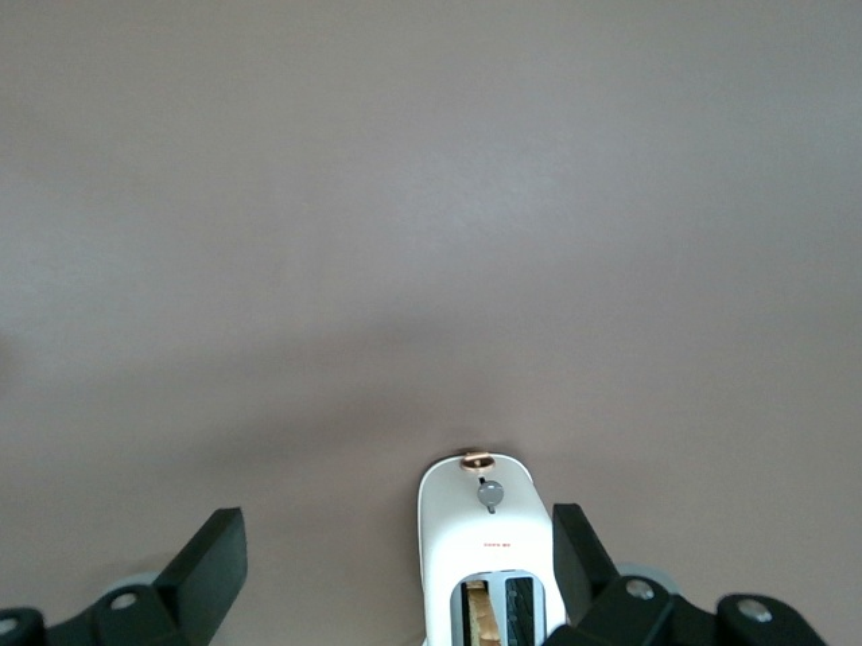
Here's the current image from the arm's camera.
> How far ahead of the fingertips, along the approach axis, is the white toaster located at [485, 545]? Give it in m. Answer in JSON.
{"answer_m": 0.303}
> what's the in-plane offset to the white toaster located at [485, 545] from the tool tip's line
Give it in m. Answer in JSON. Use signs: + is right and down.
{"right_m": 0.061, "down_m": 0.183}
